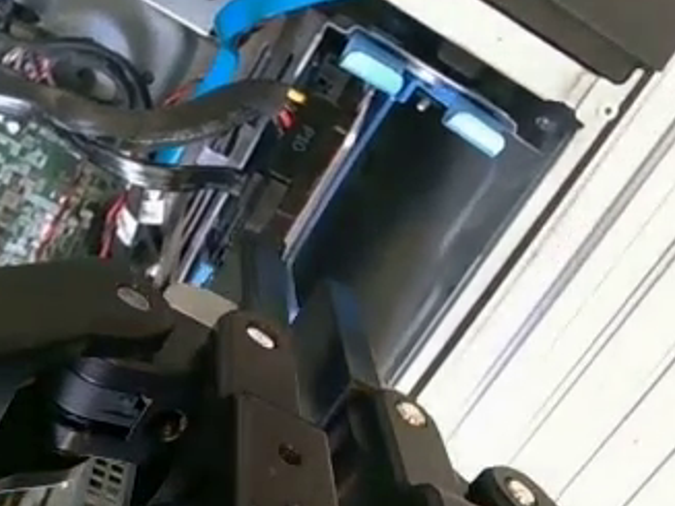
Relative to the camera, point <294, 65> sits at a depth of 0.217 m.
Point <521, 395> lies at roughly 0.435 m from the camera.
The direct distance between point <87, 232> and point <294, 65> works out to 0.178 m.
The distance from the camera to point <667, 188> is 0.401 m.
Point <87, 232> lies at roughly 0.359 m from the camera.
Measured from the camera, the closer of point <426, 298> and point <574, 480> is point <426, 298>.
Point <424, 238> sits 0.277 m from the camera.
